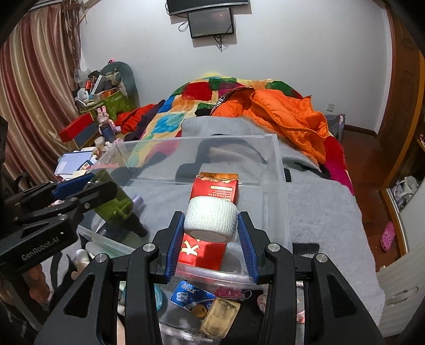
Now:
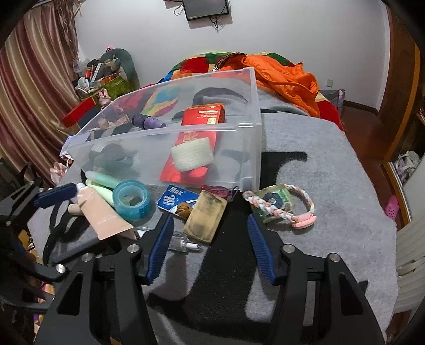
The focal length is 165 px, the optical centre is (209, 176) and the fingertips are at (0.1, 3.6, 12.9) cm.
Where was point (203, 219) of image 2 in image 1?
[218, 322]
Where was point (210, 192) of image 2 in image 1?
[225, 295]
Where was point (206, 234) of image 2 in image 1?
[221, 333]
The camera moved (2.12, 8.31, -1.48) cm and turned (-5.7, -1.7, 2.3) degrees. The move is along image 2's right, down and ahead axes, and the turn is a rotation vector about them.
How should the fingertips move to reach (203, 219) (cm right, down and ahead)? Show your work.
In image 1: (218, 322)
Lens distortion: too large to triangulate
Depth by eye ≈ 12.8 cm
Right of the camera = (x - centre x) * depth / focal length = (203 - 209) * 12.8 / 165 = -0.5 cm
Down from the camera = (y - centre y) * depth / focal length = (219 - 176) * 12.8 / 165 = 3.3 cm
Offset = (right, down, depth) - fingertips = (-0.5, 3.3, 12.8) - (0.1, 3.6, 12.9) = (-0.6, -0.3, -0.1) cm
Between the fingers? yes
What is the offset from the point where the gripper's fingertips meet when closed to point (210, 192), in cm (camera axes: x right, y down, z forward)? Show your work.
In image 1: (225, 295)
Lens distortion: too large to triangulate
Depth by eye ≈ 14.9 cm
Right of the camera = (x - centre x) * depth / focal length = (210 - 209) * 14.9 / 165 = 0.1 cm
Down from the camera = (y - centre y) * depth / focal length = (192 - 176) * 14.9 / 165 = 1.4 cm
Offset = (right, down, depth) - fingertips = (0.1, 1.4, 14.9) - (0.1, 3.6, 12.9) = (0.0, -2.2, 2.0) cm
Between the fingers? no
